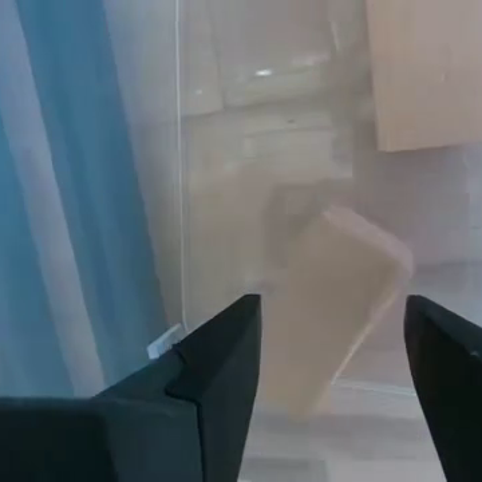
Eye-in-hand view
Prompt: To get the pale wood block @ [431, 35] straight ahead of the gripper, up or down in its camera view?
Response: Aiming the end effector at the pale wood block @ [431, 35] requires, in the camera image, a move up.

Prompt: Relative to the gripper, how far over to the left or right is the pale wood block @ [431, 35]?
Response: The left/right displacement of the pale wood block @ [431, 35] relative to the tool tip is 0.029 m right.

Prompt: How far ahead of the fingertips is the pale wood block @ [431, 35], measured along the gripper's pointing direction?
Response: Ignoring sideways offset, the pale wood block @ [431, 35] is ahead of the fingertips along the tool axis by 0.038 m.

